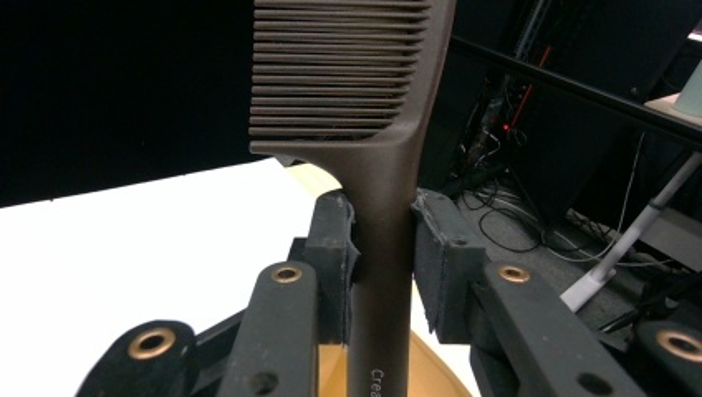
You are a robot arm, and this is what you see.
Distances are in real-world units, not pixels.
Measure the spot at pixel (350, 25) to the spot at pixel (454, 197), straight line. 170.3 cm.
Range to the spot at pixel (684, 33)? 101.7 cm.
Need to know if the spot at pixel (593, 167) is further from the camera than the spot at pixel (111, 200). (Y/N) Y.
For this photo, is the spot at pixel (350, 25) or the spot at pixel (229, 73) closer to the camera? The spot at pixel (350, 25).
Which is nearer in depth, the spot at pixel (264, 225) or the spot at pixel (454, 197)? The spot at pixel (264, 225).
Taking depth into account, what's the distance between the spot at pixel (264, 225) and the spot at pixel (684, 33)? 131.9 cm.
